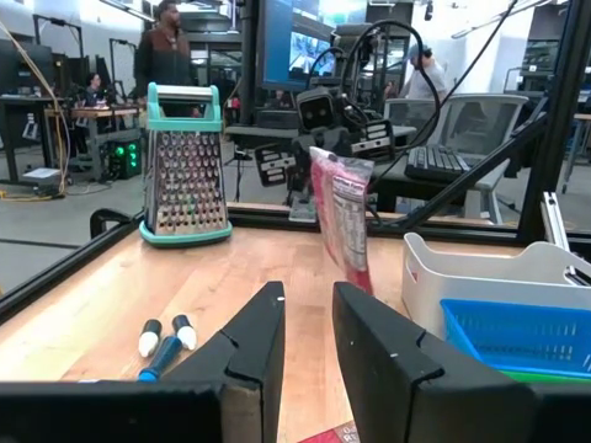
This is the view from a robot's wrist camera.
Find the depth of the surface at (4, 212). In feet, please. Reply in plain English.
About 10.8 ft.
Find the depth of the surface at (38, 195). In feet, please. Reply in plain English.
About 12.6 ft.
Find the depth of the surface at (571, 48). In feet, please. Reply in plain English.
About 2.2 ft.
